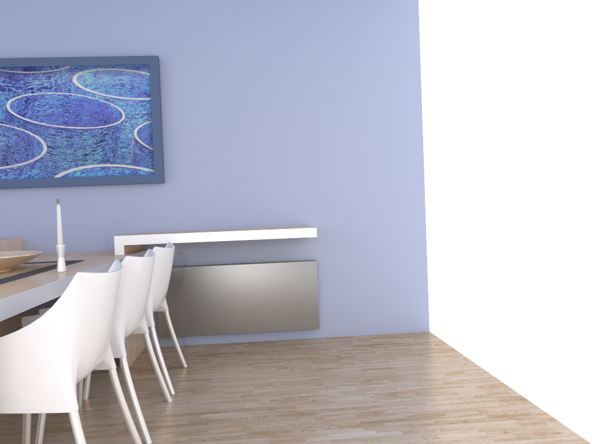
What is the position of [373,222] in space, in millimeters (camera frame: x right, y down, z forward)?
(584, 2, 3849)

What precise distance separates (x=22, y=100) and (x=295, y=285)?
7.59 feet

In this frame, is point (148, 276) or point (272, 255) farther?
point (272, 255)

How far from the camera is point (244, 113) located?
376 centimetres

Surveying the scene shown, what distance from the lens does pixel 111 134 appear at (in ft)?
11.9

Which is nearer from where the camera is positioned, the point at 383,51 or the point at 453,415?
the point at 453,415

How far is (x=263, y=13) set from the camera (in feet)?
12.3

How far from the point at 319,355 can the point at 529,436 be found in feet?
4.95

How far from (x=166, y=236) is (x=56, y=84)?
1391mm

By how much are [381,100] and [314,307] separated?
162 cm

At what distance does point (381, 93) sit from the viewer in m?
3.84

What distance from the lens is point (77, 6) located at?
12.0ft

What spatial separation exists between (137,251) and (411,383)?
2013mm

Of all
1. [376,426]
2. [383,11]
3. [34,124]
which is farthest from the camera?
[383,11]

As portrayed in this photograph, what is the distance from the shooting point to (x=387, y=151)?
12.6 ft

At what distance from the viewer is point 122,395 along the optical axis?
6.61 feet

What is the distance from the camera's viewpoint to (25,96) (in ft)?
11.7

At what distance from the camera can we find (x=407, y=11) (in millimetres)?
3836

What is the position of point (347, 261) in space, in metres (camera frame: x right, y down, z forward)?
(0.39, 0.30, 3.84)

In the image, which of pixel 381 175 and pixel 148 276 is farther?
pixel 381 175

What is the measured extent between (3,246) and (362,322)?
8.36 ft

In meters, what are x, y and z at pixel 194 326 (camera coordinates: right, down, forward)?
(-0.73, 0.75, 3.68)

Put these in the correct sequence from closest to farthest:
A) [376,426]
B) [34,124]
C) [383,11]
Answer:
[376,426], [34,124], [383,11]
